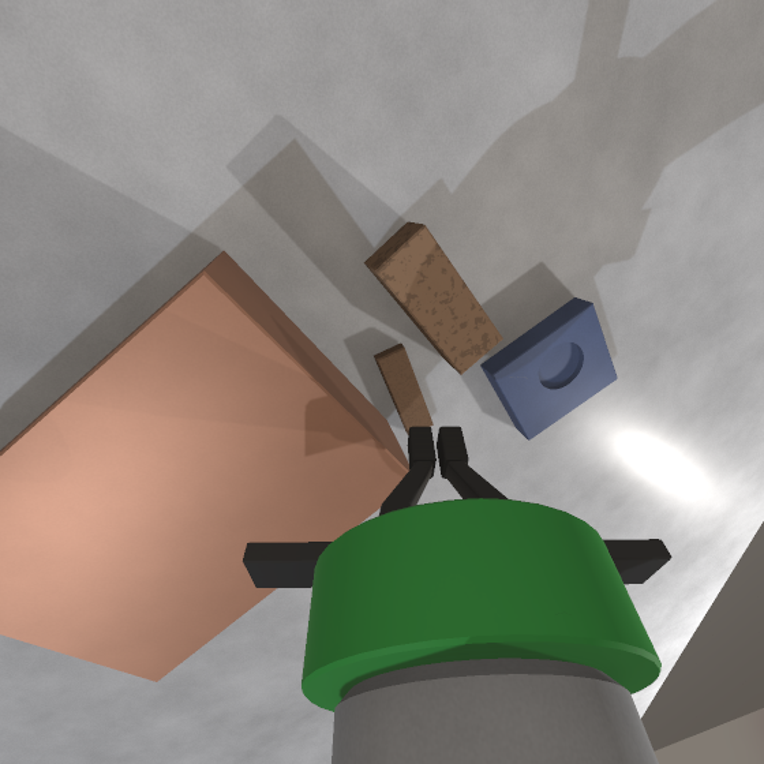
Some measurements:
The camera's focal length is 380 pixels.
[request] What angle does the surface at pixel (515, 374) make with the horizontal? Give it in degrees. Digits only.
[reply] 0
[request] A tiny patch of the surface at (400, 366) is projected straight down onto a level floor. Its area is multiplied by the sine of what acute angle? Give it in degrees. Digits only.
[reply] 90
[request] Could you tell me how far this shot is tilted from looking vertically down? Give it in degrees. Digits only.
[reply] 29
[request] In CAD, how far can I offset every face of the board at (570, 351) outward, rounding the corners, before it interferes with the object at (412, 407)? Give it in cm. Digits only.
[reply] 3.6
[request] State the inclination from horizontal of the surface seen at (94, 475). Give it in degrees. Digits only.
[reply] 0
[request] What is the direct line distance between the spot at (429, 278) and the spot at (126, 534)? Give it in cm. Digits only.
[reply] 14.7
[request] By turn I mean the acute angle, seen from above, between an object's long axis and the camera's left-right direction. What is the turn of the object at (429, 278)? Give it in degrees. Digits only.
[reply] 50
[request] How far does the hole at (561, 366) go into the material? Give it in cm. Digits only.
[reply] 0.3
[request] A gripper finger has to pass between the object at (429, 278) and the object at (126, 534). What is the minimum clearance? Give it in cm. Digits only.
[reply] 4.1
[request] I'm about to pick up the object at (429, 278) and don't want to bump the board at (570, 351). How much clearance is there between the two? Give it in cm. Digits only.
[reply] 1.9
